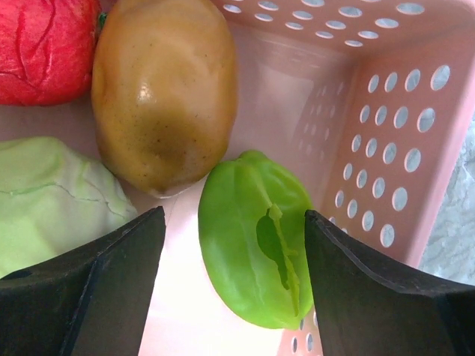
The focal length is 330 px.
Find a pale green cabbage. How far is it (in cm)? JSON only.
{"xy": [21, 198], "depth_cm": 10.1}
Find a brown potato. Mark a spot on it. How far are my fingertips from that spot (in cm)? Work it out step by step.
Where the fingertips would meet: pixel (232, 215), depth: about 14.9 cm
Brown potato: pixel (165, 63), depth: about 11.4 cm
Ahead = object depth - fingertip depth = 11.4 - 14.9 = -3.5 cm
Right of the fingertips: about -2.2 cm
Down from the fingertips: about -5.8 cm
Distance = sqrt(ahead^2 + right^2 + down^2) = sqrt((-3.5)^2 + (-2.2)^2 + (-5.8)^2) = 7.1 cm
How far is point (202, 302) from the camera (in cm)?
20.1
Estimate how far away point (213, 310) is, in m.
0.202
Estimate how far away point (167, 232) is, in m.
0.189
